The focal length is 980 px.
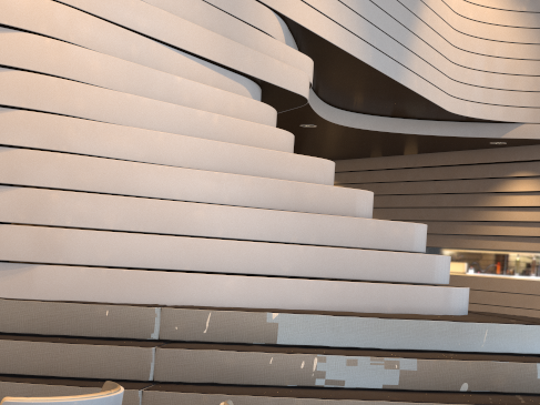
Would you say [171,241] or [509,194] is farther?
[509,194]

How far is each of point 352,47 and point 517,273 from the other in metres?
5.95

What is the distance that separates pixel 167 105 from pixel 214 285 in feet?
3.41

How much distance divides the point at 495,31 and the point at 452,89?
0.99 metres

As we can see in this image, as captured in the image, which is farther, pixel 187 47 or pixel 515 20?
pixel 515 20

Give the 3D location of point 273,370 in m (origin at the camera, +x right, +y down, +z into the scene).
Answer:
(0.02, 0.80, 4.68)

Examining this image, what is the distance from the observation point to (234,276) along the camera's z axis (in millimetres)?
4978

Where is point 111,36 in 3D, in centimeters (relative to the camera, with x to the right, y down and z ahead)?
(-82, -86, 507)

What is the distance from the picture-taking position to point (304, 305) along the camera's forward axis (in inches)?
204

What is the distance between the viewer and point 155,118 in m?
5.21

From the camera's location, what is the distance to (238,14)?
6.42 metres

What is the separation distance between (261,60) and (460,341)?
7.69 ft

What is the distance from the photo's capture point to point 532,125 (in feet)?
38.1

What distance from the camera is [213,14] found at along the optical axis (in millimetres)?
6093

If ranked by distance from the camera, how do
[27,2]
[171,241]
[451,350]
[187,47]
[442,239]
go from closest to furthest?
[27,2] < [171,241] < [451,350] < [187,47] < [442,239]

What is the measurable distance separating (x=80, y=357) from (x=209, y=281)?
811 mm

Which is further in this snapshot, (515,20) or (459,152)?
(459,152)

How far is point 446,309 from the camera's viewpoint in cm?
569

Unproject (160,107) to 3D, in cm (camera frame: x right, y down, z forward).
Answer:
(-59, -51, 524)

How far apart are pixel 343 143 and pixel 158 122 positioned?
314 inches

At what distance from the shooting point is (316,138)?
12.6m

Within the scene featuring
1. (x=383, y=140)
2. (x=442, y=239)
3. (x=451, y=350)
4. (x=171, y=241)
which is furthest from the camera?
(x=442, y=239)

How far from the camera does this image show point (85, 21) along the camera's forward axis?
486 centimetres
